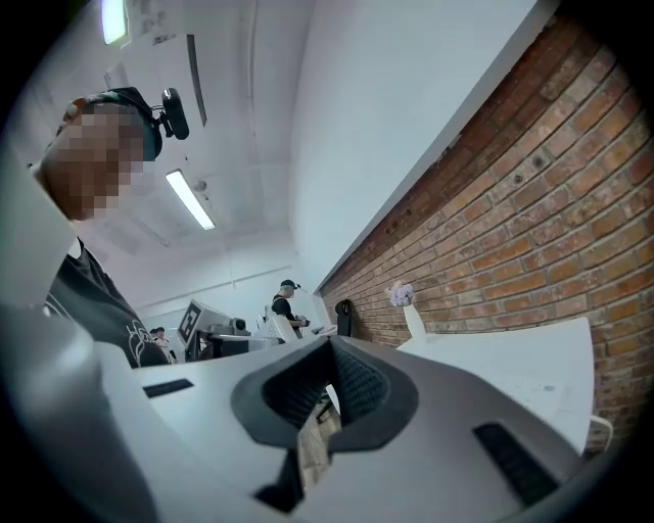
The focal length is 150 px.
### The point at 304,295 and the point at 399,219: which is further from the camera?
The point at 304,295 sits farther back.

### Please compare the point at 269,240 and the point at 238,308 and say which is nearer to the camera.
The point at 238,308 is closer to the camera.

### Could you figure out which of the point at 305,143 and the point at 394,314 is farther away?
The point at 305,143 is deeper.

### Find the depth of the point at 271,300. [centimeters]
Depth: 286 cm.

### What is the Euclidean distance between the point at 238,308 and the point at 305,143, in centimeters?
Roughly 290 cm in a straight line.

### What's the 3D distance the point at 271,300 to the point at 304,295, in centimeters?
It comes to 65 cm.

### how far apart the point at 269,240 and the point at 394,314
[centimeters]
Close to 300 cm.

